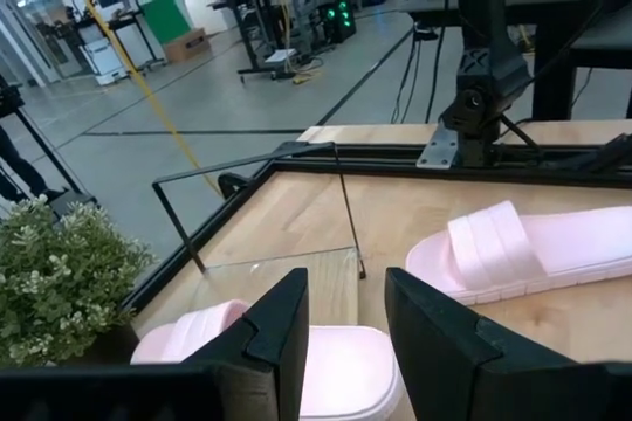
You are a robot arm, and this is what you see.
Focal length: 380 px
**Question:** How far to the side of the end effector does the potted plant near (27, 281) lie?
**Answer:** Approximately 24.9 centimeters to the left.

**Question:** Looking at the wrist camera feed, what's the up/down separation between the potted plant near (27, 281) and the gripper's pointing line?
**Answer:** Around 10.6 centimeters down, I think.

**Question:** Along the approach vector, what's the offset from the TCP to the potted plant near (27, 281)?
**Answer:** I'd say 18.0 centimeters.

